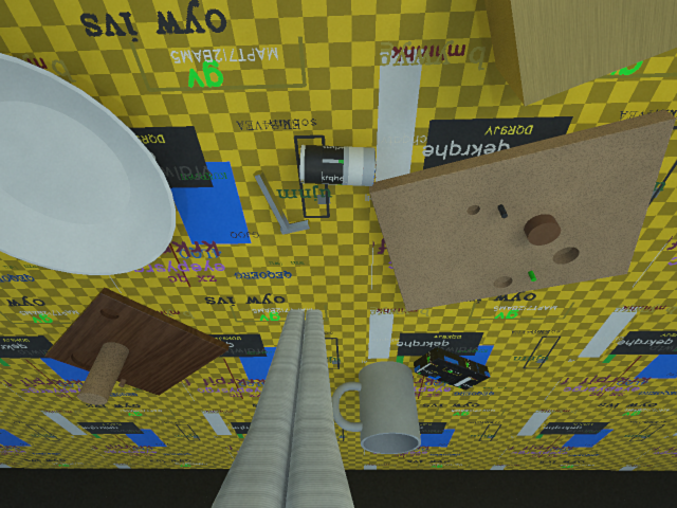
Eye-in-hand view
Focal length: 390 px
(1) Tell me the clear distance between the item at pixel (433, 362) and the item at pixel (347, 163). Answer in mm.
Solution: 254
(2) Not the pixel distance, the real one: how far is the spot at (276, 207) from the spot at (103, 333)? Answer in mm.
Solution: 277
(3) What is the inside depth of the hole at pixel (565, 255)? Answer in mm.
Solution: 11
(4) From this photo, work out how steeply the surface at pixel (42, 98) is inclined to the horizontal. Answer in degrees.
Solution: 24
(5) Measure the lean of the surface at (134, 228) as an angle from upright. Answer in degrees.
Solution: 61
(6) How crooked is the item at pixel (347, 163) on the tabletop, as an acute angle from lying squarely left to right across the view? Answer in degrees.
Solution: 2
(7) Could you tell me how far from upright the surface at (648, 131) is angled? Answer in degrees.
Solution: 89
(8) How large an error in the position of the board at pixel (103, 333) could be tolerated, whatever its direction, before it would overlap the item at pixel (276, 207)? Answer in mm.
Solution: 186
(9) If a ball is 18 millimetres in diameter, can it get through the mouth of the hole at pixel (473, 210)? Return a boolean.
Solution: false
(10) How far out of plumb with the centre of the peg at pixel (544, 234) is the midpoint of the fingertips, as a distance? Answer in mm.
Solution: 186
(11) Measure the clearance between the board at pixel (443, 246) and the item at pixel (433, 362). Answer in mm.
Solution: 94
